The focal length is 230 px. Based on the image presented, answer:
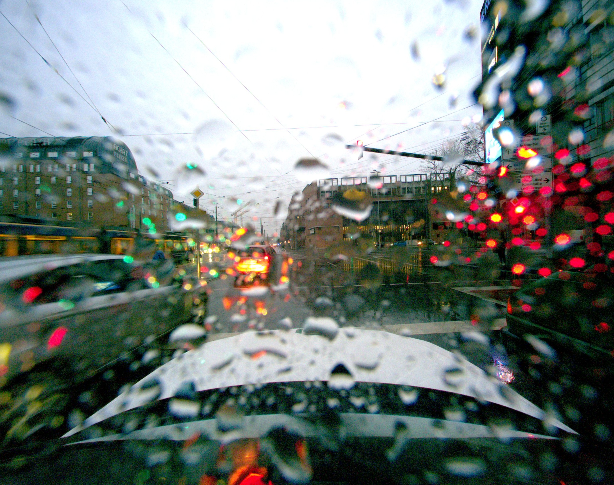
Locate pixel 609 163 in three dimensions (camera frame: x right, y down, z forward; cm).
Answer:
(1293, -330, 997)

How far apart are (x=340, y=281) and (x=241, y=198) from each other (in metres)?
6.36

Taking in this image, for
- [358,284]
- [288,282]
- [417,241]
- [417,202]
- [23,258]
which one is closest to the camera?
[23,258]

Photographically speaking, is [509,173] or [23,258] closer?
[23,258]

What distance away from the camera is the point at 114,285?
104 inches

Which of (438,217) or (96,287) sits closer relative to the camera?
(96,287)

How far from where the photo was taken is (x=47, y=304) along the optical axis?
6.65 feet

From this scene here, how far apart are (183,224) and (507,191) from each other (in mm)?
16289

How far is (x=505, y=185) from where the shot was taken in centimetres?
1210

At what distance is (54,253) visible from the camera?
2288mm

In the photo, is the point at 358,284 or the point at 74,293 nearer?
the point at 74,293

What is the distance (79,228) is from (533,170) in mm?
25286

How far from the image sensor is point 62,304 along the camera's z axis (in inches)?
82.4

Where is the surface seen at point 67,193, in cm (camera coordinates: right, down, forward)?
(-5581, -1070, 5263)

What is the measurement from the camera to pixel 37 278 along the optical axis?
2.17 meters

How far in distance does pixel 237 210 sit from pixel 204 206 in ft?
4.96

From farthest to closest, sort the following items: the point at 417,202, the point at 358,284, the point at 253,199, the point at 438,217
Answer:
the point at 438,217, the point at 417,202, the point at 253,199, the point at 358,284

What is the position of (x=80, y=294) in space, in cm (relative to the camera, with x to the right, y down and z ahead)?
(-232, 53, 232)

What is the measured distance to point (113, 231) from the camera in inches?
626

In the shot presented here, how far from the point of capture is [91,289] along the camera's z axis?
2409mm

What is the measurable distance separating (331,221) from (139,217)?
2093 inches

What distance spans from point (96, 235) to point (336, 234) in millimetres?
55995

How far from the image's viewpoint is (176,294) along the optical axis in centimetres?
361
